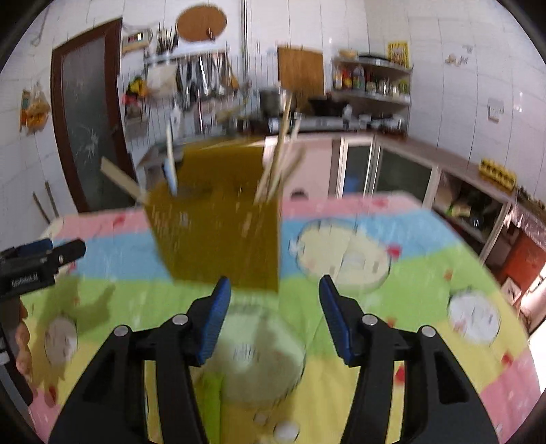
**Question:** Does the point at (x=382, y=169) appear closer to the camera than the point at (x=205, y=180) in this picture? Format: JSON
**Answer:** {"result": false}

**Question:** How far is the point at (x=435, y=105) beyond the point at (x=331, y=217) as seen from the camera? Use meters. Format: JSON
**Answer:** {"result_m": 0.773}

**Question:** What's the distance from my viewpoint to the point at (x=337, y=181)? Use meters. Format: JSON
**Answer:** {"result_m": 1.401}

